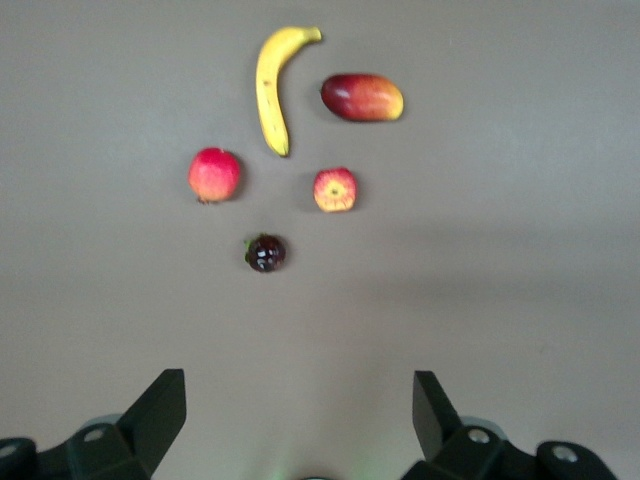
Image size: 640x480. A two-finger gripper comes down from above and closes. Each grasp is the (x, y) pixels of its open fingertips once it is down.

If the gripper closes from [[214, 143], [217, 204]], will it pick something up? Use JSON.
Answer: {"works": true}

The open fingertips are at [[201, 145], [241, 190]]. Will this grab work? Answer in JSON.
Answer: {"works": true}

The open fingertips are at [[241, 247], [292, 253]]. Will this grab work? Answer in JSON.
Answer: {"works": true}

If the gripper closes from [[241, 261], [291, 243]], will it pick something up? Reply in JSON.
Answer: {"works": true}

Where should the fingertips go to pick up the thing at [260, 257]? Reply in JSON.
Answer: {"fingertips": [[247, 236], [286, 267]]}

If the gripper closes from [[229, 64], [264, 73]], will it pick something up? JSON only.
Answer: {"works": false, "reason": "finger_hits_object"}

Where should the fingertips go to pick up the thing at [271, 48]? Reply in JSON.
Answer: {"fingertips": [[250, 79], [285, 90]]}

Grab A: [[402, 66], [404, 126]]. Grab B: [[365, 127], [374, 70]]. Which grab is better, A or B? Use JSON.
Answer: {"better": "B", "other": "slips"}

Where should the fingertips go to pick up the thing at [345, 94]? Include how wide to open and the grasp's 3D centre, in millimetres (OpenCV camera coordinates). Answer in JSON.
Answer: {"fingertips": [[361, 127], [362, 70]], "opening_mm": 81, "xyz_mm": [57, -215, 574]}

